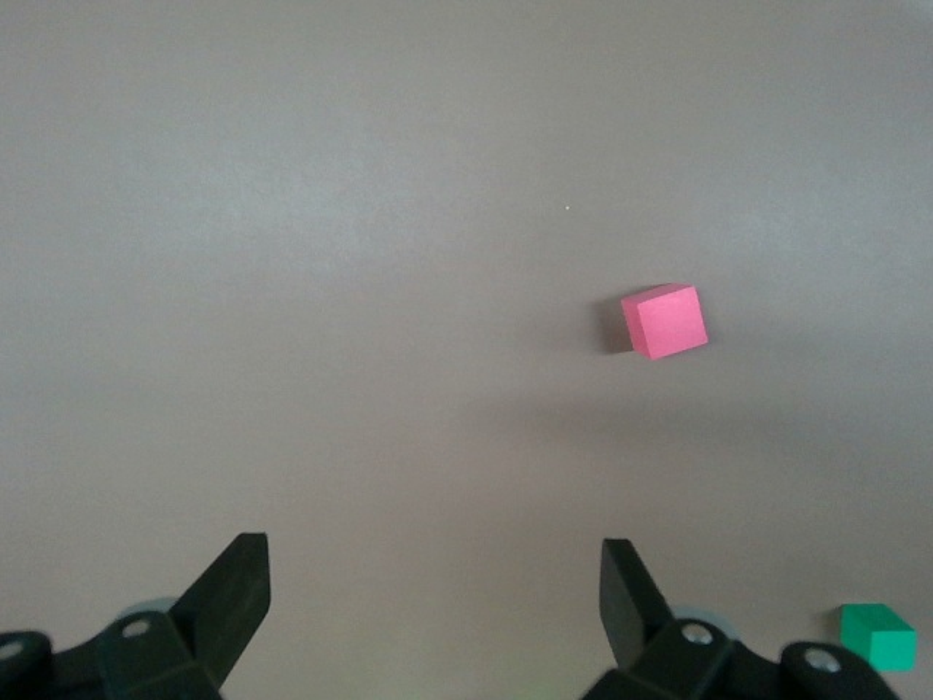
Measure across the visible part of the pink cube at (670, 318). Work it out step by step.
Real size ≈ 7.0 cm
Edges: (630, 330), (700, 310)
Size in pixels = √((700 - 630)² + (330 - 310)²) = 73 px
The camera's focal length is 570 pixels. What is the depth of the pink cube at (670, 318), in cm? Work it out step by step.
Distance from the camera = focal length · real size / size in pixels = 570 · 7.0 / 73 = 54.7 cm
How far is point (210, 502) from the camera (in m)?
0.65
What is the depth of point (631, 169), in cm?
58.9
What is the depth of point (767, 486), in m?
0.65
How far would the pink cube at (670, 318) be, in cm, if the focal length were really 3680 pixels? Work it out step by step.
Distance from the camera = focal length · real size / size in pixels = 3680 · 7.0 / 73 = 352.9 cm
